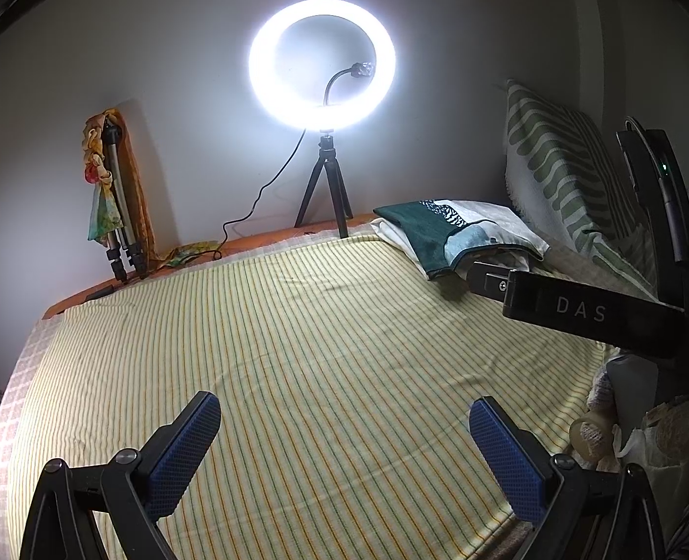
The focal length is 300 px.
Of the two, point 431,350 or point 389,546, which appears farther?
point 431,350

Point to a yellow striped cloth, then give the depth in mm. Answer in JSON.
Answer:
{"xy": [319, 359], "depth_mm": 313}

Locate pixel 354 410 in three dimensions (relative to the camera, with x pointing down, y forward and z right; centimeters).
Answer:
(12.0, 25.7, 1.0)

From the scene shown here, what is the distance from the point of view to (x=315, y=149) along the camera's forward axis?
1.852 feet

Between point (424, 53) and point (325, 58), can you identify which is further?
point (424, 53)

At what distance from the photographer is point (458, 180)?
29.95 inches

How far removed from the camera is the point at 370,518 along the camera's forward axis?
0.169 meters

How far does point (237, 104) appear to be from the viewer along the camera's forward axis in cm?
46.6

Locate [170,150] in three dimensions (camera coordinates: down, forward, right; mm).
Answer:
(-252, 458, -326)

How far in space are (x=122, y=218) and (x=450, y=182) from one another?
0.779m

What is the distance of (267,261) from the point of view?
1.650 feet

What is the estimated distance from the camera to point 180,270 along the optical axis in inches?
19.53

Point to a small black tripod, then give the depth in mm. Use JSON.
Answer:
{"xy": [335, 186], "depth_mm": 557}

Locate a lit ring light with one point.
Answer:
[321,63]

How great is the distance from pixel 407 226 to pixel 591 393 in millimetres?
352

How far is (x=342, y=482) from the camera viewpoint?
7.73 inches

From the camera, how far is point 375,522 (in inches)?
6.55

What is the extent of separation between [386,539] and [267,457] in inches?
4.73

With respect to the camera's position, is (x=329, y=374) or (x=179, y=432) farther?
(x=329, y=374)

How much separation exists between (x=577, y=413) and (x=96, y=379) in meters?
0.568
